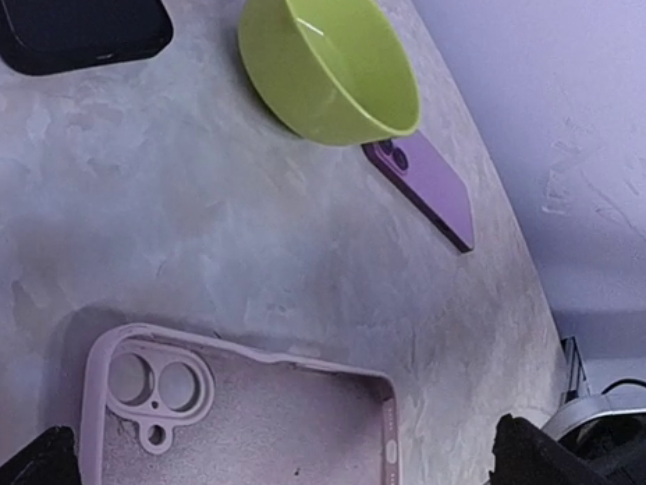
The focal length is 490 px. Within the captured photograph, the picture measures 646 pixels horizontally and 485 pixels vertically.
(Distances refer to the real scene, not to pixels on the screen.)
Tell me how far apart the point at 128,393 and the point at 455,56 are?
0.606 m

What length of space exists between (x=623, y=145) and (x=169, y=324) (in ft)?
1.973

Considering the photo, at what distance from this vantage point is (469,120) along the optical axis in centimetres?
54.2

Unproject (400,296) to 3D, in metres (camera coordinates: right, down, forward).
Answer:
(0.045, 0.031, 0.283)

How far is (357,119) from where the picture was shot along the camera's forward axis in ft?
0.668

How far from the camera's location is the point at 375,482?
8.40 inches

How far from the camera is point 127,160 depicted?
16.1 cm

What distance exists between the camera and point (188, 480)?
0.141 meters

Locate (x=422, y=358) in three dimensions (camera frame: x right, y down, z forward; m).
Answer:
(0.059, 0.069, 0.283)

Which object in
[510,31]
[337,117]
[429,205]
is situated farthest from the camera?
[510,31]

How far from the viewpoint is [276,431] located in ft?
0.582

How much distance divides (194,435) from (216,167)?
105mm

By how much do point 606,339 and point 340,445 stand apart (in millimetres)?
602

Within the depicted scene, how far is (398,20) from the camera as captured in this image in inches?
18.31

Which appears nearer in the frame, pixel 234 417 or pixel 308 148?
pixel 234 417

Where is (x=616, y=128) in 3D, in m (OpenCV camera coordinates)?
(0.376, -0.137, 0.540)

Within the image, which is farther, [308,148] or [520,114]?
[520,114]

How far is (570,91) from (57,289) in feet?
2.015

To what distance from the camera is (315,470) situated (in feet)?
0.610

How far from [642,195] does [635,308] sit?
0.164m

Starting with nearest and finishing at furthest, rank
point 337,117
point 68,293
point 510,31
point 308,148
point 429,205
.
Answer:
1. point 68,293
2. point 337,117
3. point 308,148
4. point 429,205
5. point 510,31

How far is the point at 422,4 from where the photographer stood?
1.987 feet

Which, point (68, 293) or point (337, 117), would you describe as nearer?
point (68, 293)
